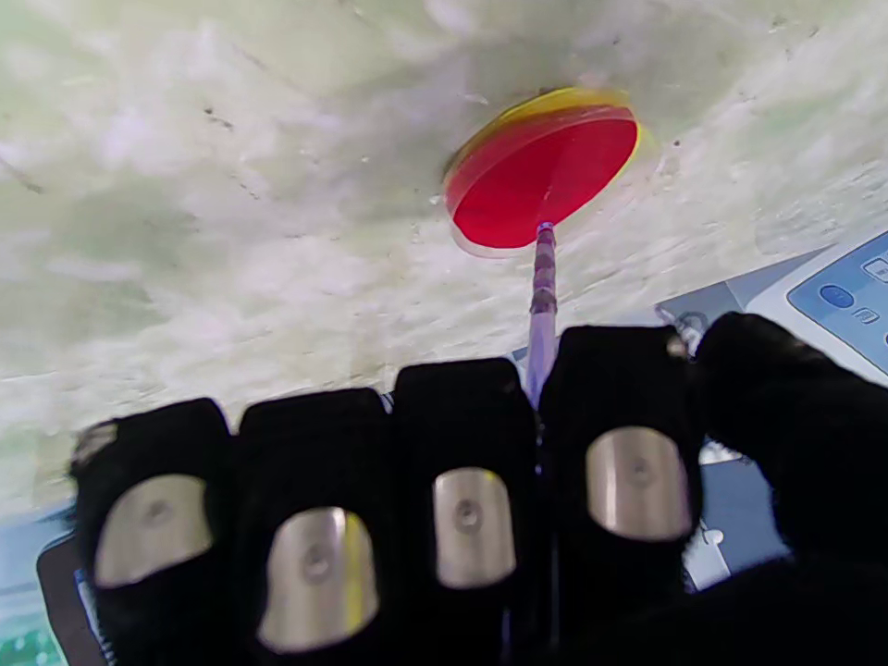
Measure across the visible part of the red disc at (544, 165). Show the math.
Real size ≈ 7.7 cm
Edge pixels: (458, 227), (625, 108)
Size in pixels = √((625 - 458)² + (227 - 108)²) = 205 px
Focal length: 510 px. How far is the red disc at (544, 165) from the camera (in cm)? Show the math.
Depth = focal length · real size / size in pixels = 510 · 7.7 / 205 = 19.2 cm
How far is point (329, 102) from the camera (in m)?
0.14
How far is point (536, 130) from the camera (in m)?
0.17
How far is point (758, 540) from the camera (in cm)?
44.4
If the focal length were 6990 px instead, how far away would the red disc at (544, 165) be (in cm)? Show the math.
Depth = focal length · real size / size in pixels = 6990 · 7.7 / 205 = 262.6 cm
